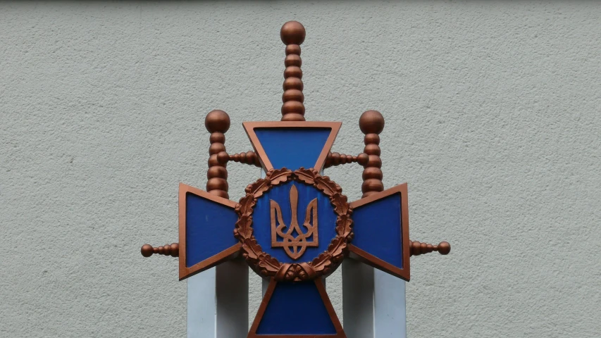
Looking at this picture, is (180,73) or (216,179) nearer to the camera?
(216,179)

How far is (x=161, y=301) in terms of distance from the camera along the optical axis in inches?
134

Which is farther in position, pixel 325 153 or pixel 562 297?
pixel 562 297

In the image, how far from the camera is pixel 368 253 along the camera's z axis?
98.7 inches

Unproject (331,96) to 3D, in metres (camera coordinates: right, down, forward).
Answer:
(0.09, -0.20, 3.62)

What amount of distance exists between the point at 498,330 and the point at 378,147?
0.95 metres

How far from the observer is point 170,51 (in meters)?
3.67

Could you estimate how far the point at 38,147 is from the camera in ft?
11.7

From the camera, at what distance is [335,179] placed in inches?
139

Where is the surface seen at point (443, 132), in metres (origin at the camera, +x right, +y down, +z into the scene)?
(0.40, -0.10, 3.60)

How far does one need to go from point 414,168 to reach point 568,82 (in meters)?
0.53

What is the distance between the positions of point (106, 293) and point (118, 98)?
1.84ft

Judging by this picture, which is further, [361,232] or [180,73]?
[180,73]

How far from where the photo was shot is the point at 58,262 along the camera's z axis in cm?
345

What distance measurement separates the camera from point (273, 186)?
2500 mm

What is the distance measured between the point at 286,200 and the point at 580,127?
141cm

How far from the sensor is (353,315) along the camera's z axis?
2656 millimetres

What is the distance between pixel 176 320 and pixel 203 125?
551mm

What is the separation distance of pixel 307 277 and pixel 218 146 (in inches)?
13.9

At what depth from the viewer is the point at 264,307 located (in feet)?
8.13

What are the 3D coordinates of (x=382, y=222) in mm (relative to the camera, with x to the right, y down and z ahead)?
(163, 107, 2553)
